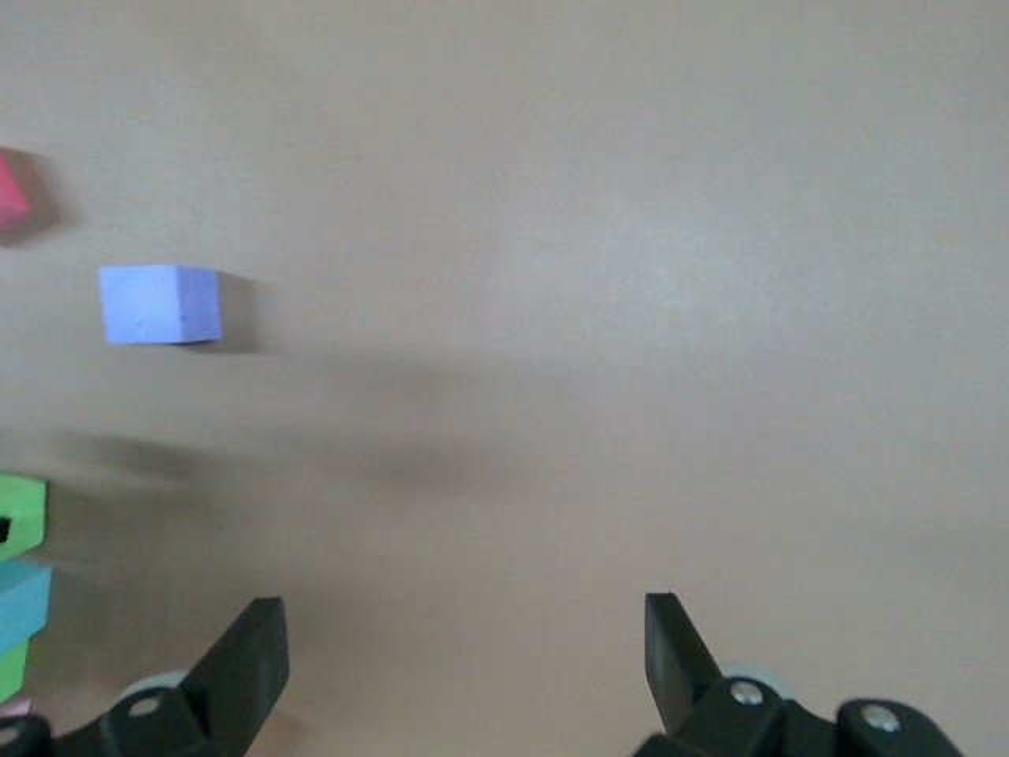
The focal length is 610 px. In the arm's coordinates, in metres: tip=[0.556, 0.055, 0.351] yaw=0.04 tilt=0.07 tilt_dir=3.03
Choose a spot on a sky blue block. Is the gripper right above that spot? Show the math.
Sky blue block: at (152, 303)
Spot straight below the gripper: (520, 405)
Offset right in the picture ~ -0.282 m
Offset up in the picture ~ 0.090 m
Picture right, in the arm's axes = (cos(yaw), sin(yaw)) = (cos(0.04), sin(0.04)) = (0.999, 0.040)
Picture up, in the arm's axes = (-sin(yaw), cos(yaw)) = (-0.040, 0.999)
Move = offset right * picture right + offset up * picture up = -0.282 * (0.999, 0.040) + 0.090 * (-0.040, 0.999) = (-0.285, 0.079) m
Target = tip + move = (0.556, 0.055) + (-0.285, 0.079) = (0.271, 0.134) m
Distance to move = sqrt((-0.285)**2 + 0.079**2) = 0.296 m
Lined up (within 0.02 m)? 0.296 >= 0.02, so no
